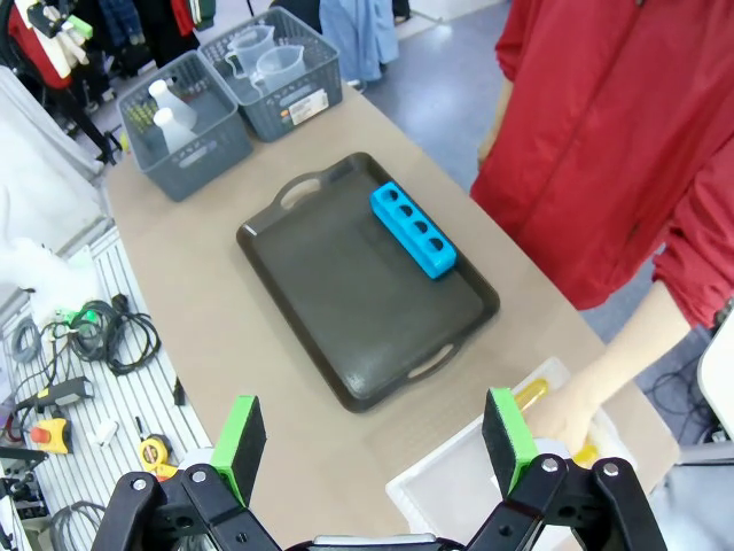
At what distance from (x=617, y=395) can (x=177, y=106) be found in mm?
1025

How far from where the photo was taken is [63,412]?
2.567 feet

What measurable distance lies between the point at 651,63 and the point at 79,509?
129.2 cm

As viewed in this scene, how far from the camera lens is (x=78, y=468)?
73.2 cm

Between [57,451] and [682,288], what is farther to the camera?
[57,451]

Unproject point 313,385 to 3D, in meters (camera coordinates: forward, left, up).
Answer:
(0.626, 0.083, -0.156)

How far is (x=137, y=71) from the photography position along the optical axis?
239.4 cm

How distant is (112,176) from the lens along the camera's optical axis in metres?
0.861

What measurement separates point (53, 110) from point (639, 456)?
3.576m

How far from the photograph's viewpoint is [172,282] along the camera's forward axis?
2.377 feet

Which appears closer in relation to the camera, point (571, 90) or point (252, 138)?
point (571, 90)

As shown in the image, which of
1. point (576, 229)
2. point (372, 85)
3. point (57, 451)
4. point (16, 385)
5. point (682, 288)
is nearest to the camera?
point (682, 288)

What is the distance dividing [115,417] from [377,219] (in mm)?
707

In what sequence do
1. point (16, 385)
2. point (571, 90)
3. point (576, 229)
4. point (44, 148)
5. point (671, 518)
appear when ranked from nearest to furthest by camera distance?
1. point (571, 90)
2. point (576, 229)
3. point (16, 385)
4. point (671, 518)
5. point (44, 148)

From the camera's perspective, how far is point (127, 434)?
29.81 inches

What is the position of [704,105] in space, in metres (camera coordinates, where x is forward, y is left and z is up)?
(0.324, -0.376, 0.199)

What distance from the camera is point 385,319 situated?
647mm

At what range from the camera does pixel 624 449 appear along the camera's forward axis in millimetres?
457

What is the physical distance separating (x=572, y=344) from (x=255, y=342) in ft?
1.675

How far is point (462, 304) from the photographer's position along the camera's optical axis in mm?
642

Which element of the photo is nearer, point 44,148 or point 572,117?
point 572,117

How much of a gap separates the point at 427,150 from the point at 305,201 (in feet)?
4.254

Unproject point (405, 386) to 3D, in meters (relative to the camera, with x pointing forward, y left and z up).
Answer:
(0.580, -0.053, -0.146)
